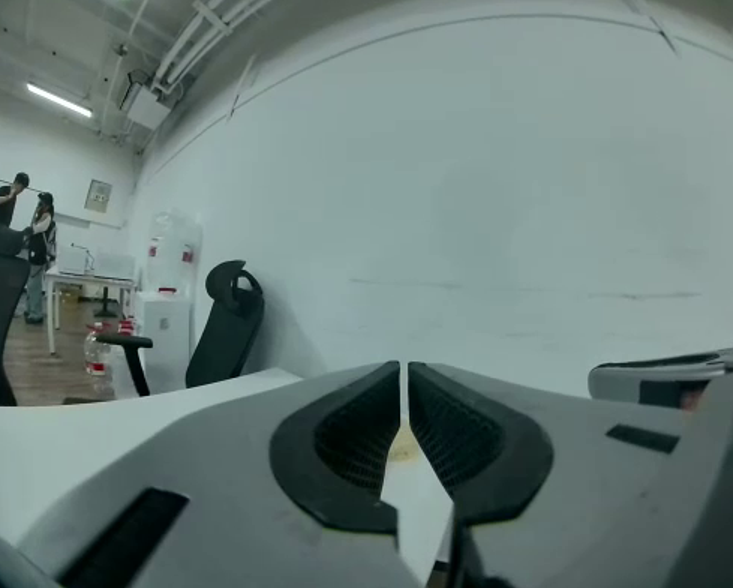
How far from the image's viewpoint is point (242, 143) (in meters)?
1.078

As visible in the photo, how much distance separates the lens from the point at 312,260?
2.506 feet

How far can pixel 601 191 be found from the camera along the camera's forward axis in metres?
0.343

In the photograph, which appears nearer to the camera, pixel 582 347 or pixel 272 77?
pixel 582 347

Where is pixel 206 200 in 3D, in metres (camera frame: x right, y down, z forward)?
(-1.039, -0.549, 1.240)

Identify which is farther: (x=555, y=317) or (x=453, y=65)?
(x=453, y=65)

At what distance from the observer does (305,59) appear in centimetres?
87.4

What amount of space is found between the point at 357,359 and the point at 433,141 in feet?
2.256

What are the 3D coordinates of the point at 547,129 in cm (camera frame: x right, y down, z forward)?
(48.3, -43.3, 39.2)

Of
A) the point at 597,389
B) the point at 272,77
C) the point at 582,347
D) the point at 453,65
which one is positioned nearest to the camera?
the point at 597,389

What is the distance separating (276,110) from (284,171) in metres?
0.466

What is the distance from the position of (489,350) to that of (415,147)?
0.607 meters

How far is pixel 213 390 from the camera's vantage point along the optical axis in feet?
1.694

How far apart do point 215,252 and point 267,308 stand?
55.9 centimetres

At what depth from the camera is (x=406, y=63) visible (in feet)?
1.925

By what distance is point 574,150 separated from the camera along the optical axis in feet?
1.193

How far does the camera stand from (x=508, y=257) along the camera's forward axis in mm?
474

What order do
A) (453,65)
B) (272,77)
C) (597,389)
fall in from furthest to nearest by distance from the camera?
(272,77)
(453,65)
(597,389)

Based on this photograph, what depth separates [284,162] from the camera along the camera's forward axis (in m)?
0.868

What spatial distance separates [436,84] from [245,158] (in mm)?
1026

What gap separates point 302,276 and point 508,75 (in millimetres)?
970

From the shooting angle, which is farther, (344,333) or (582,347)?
(344,333)

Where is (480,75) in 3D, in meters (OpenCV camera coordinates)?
(0.348, -0.696, 0.464)
